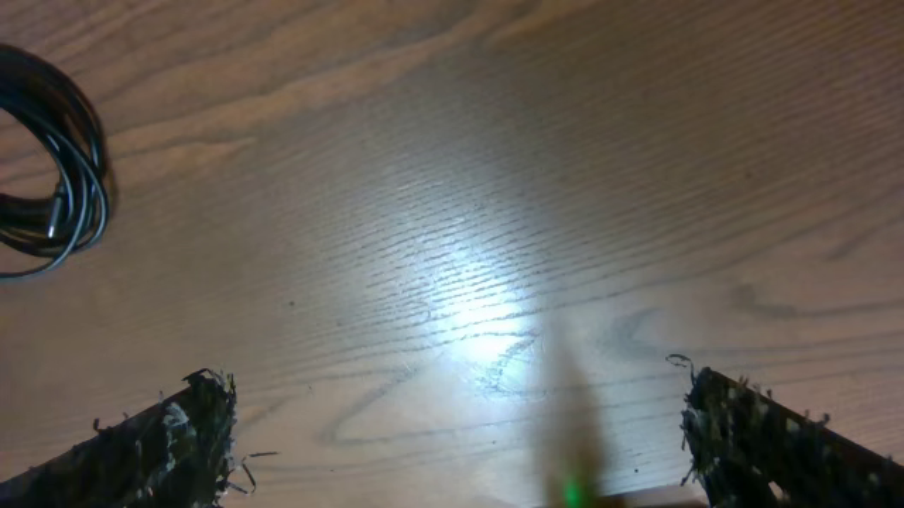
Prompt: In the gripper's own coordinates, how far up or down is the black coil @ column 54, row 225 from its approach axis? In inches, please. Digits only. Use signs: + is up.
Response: -1.2

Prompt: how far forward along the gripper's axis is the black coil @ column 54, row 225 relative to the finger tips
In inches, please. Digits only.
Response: 7.5

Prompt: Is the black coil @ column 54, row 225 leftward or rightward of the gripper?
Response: left

